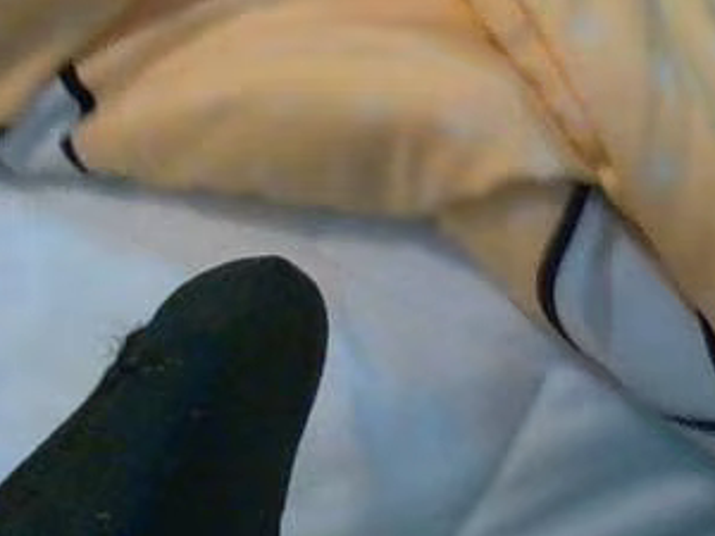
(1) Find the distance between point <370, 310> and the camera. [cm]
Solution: 31 centimeters
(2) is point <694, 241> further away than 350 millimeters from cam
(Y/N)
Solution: N
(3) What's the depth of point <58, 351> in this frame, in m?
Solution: 0.33 meters
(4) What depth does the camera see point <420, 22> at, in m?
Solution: 0.29 meters
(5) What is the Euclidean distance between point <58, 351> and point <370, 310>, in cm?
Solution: 10 centimeters
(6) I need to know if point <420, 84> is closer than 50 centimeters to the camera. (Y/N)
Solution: Y
